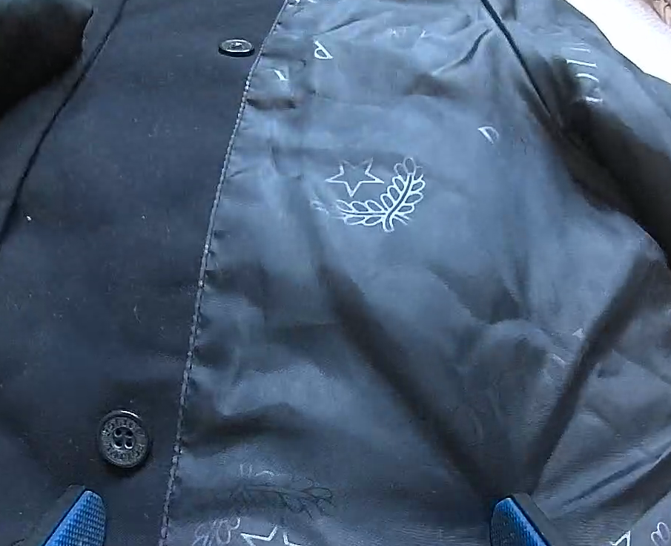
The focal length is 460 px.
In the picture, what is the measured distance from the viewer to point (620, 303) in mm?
110

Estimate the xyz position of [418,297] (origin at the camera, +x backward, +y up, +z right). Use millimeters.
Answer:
(-103, -5, 19)

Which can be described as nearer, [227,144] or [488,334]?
[488,334]

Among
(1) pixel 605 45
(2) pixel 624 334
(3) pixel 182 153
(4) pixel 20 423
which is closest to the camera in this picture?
(4) pixel 20 423

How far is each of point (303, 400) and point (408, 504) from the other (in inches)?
1.24

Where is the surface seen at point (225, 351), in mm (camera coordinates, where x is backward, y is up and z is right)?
(-94, -16, -24)

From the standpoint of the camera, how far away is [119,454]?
8.1cm

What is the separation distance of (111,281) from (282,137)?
67mm

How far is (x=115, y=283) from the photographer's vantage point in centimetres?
10.2

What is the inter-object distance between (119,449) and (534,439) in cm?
9.0

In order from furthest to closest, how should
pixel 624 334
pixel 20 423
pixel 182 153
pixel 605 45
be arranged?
pixel 605 45
pixel 182 153
pixel 624 334
pixel 20 423

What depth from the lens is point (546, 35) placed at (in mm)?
164

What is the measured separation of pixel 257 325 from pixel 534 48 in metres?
0.148

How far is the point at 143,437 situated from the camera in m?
0.083

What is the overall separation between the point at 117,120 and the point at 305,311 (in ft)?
0.319

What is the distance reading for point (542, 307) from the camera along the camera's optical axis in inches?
4.16

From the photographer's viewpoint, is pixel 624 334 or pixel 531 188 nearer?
pixel 624 334

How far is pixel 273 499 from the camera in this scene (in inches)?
3.17

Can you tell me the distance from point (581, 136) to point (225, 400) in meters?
0.139

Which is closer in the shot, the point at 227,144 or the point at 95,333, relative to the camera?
the point at 95,333

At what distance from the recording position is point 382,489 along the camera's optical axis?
0.085m

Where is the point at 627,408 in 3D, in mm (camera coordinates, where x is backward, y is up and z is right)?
(-93, -29, 74)

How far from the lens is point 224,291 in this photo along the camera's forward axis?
103 mm
